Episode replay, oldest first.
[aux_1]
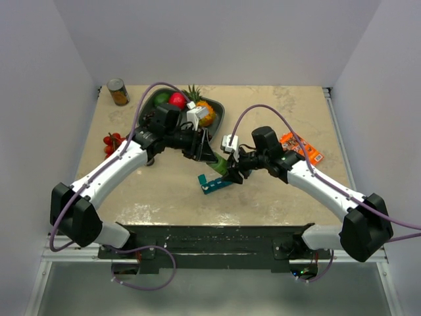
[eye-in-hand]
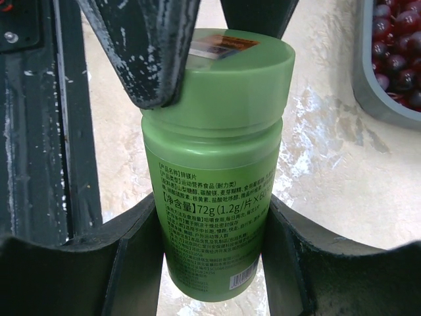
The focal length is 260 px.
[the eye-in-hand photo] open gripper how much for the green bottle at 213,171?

1.8 inches

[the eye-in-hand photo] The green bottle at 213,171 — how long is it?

4.5 inches

